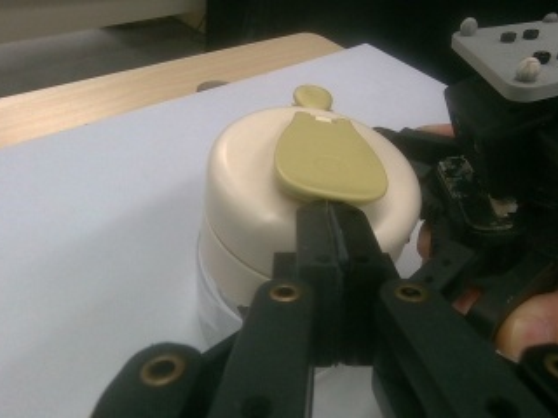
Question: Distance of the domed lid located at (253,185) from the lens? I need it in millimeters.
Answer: 101 millimeters

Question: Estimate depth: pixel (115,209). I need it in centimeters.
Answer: 25.2 centimeters

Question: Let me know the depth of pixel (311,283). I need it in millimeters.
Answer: 78 millimeters

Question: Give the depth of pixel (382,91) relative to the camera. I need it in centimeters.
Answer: 44.0 centimeters

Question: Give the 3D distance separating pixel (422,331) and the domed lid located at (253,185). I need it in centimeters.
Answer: 5.6 centimeters

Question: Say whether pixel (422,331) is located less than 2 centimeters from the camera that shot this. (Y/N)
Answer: N

